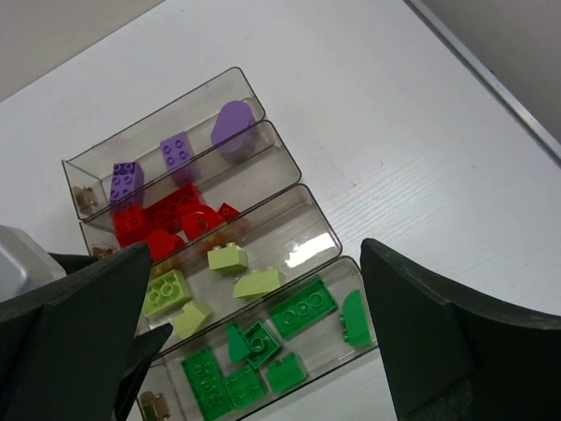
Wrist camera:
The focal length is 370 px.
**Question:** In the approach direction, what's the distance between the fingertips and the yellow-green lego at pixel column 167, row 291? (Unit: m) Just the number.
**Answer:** 0.094

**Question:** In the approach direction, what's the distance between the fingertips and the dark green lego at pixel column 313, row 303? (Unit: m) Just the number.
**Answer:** 0.073

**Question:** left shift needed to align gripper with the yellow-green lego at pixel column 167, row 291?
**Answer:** Yes.

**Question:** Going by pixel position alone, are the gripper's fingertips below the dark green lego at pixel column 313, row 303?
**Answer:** No.

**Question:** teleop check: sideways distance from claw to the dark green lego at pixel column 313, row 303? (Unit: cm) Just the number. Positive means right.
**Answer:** 5.2

